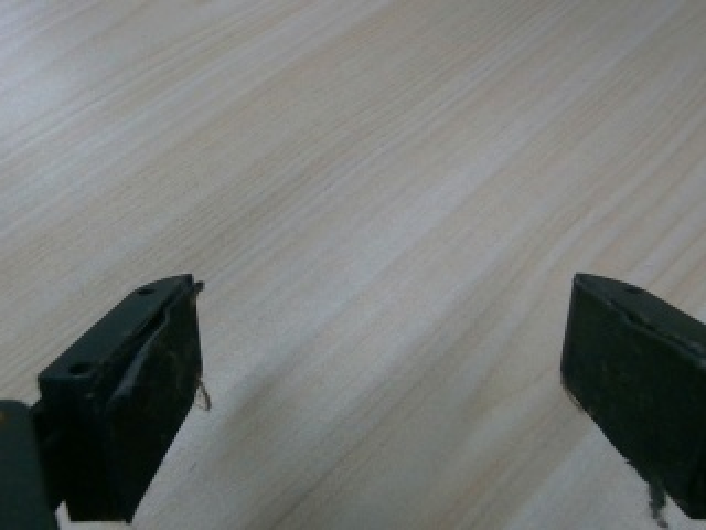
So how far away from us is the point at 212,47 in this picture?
17.4 cm
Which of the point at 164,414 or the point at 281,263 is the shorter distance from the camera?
the point at 164,414
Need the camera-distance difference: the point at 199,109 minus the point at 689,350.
9.4 cm
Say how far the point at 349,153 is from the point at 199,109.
5.4 cm
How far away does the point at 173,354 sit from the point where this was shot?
8.0 cm
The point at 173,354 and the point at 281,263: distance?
5.9 cm
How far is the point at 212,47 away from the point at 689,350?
17.2 cm
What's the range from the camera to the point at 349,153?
15.4 cm
